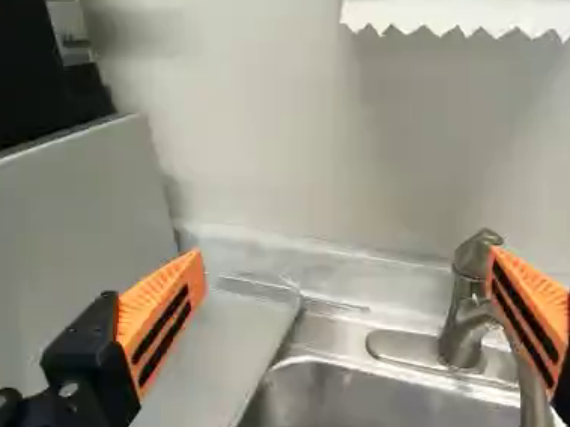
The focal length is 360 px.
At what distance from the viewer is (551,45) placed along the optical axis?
0.356 m

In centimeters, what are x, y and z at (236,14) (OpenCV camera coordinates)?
(-6.7, -27.8, 49.2)

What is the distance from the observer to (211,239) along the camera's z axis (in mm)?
689

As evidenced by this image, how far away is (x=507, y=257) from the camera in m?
0.150

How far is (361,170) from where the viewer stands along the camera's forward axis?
533 millimetres

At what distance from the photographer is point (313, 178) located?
0.573 metres

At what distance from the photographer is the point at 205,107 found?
588mm

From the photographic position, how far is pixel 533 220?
46.4 centimetres

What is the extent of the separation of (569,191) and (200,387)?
555 millimetres

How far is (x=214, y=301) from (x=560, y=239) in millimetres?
557

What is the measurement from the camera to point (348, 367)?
0.520m

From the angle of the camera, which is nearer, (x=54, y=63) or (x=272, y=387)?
(x=54, y=63)

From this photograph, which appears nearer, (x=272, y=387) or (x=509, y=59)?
(x=509, y=59)

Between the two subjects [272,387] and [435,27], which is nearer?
[435,27]

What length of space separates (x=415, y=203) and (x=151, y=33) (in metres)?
0.481

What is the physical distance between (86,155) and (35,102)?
7.6 cm

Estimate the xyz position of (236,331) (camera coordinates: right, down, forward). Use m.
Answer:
(-0.070, 0.181, 0.597)
